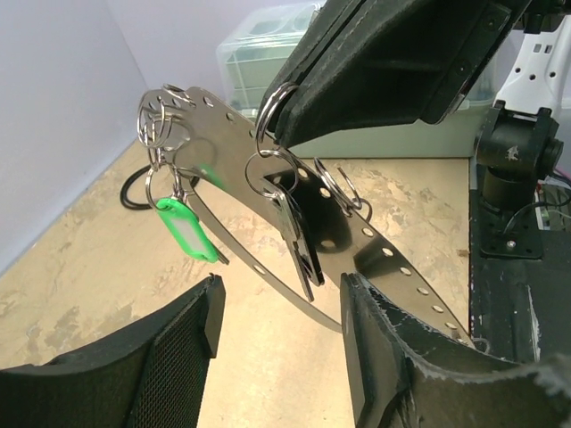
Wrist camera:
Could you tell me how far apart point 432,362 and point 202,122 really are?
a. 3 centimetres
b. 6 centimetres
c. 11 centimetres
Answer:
c. 11 centimetres
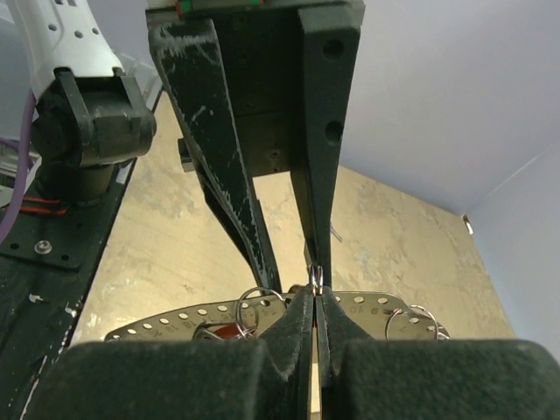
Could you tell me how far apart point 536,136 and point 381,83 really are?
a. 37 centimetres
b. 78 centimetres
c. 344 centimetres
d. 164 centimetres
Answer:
a. 37 centimetres
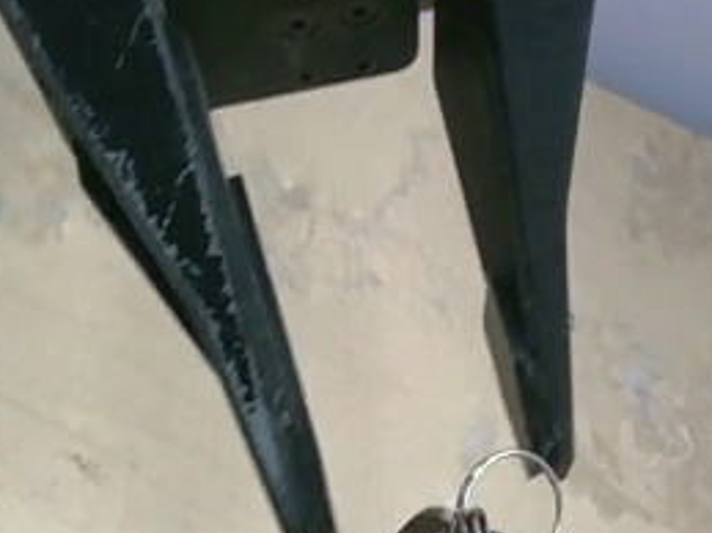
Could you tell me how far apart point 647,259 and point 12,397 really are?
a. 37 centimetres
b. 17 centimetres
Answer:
a. 37 centimetres
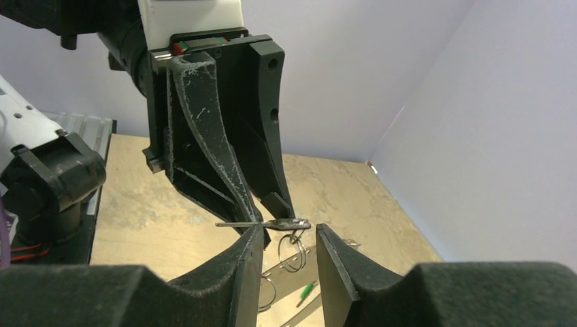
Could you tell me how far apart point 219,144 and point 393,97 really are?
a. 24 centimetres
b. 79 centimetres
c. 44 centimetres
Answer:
b. 79 centimetres
